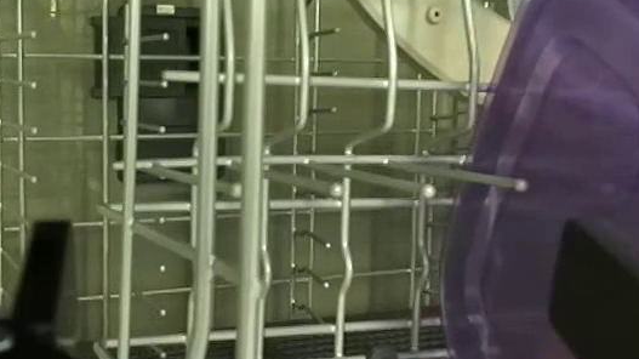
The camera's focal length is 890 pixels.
[request] Depth-wise, which is further back, the spot at pixel 176,303 or the spot at pixel 606,252?
A) the spot at pixel 176,303
B) the spot at pixel 606,252
[reply] A) the spot at pixel 176,303
[request] How much distance separates the camera from the spot at pixel 320,260?
A) 480 millimetres
B) 1389 millimetres
C) 817 millimetres
D) 2362 millimetres
[reply] C) 817 millimetres
[request] What's the camera depth reading for the spot at pixel 270,314?
A) 1537 millimetres
B) 2960 millimetres
C) 799 millimetres
D) 415 millimetres
[reply] C) 799 millimetres
[request] Could you estimate how far the spot at pixel 585,319 is from the camera?
A) 66 millimetres
B) 162 millimetres
C) 103 millimetres
[reply] B) 162 millimetres
[request] How far is the spot at pixel 76,251 from me, looking through this camera?
A) 209 millimetres
B) 384 millimetres
C) 708 millimetres
[reply] C) 708 millimetres
[request] How far is the spot at pixel 91,132 from where the picture was taken?
A) 703 millimetres
B) 399 millimetres
[reply] A) 703 millimetres
